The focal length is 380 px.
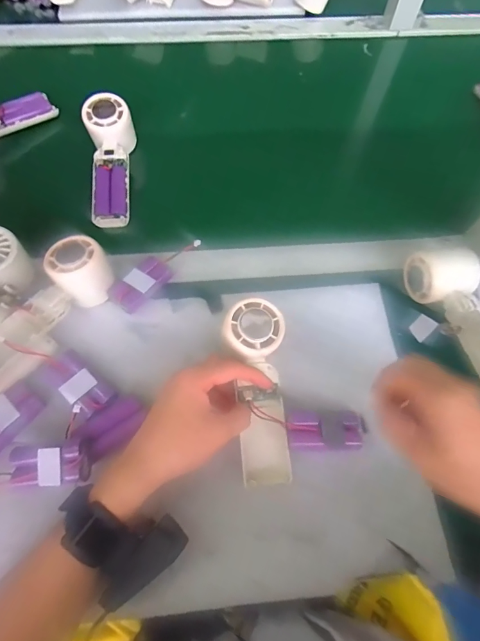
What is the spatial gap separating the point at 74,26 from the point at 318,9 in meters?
0.397

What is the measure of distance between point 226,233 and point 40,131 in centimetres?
41.6

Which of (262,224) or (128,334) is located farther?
(262,224)

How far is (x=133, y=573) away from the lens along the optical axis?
288mm

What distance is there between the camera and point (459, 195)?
0.748 metres

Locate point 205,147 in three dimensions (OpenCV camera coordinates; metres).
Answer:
(-0.070, -0.347, 0.760)

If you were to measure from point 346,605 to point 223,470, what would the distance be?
21.2cm

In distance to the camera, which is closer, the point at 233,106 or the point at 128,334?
the point at 128,334

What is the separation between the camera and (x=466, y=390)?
11.14 inches

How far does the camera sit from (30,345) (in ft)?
1.172

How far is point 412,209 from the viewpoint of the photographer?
0.813 metres

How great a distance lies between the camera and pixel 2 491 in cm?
32.4

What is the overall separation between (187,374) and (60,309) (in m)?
0.159

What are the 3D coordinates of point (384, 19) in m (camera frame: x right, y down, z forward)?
(0.234, -0.486, 0.612)

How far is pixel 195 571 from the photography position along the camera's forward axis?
1.015 feet

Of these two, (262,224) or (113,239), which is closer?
(113,239)

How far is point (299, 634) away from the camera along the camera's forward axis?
322mm

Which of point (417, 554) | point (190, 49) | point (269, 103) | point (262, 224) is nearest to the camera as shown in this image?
point (417, 554)

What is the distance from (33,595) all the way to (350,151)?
2.859 feet

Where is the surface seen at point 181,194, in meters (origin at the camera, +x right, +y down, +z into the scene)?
(-0.121, -0.260, 0.780)

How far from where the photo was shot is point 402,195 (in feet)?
2.682

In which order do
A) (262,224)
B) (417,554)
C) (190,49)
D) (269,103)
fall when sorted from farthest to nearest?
(262,224)
(269,103)
(190,49)
(417,554)

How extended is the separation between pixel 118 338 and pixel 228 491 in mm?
183
